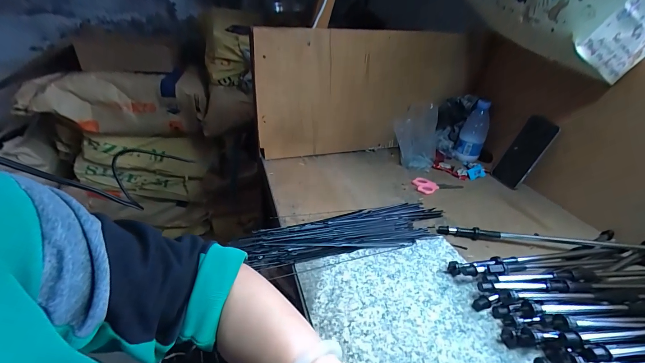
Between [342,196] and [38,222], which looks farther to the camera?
[342,196]

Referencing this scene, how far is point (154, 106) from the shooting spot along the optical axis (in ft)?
3.273

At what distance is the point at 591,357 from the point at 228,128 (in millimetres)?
1047

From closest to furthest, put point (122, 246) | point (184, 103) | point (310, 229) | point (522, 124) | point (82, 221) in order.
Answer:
point (82, 221)
point (122, 246)
point (310, 229)
point (522, 124)
point (184, 103)

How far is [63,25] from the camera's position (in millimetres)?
1210

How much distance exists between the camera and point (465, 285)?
40.9 centimetres

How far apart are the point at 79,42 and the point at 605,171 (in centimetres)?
183.0

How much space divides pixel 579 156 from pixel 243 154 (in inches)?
37.57

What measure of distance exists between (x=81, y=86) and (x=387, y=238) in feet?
3.533

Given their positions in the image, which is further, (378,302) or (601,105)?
(601,105)

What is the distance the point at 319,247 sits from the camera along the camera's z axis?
1.463 ft

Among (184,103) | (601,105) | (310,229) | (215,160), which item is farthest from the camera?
(215,160)

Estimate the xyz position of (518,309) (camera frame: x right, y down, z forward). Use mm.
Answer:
(249, 162, 369)

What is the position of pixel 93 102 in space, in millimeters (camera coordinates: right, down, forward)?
(-729, -251, 926)

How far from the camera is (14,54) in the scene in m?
1.058

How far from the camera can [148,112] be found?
1.003m

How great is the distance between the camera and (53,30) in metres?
1.212

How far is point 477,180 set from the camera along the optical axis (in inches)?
27.68

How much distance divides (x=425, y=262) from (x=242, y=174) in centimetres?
81.2

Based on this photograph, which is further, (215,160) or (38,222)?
(215,160)

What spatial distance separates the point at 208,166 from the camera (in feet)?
3.765

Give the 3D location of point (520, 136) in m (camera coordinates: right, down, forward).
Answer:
(0.464, -0.105, 0.682)

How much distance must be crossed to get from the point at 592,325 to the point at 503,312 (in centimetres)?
8.8
